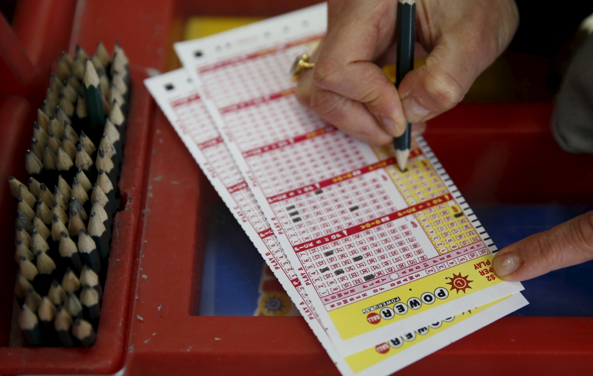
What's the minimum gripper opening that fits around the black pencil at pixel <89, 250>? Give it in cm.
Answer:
0.7cm.
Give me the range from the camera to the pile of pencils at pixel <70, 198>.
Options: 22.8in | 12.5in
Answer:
12.5in
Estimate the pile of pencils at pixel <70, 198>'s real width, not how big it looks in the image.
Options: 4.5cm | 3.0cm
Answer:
4.5cm
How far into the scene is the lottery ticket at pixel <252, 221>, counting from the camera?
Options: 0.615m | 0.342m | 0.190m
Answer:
0.342m
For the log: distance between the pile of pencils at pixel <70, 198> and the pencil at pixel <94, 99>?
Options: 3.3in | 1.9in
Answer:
1.9in
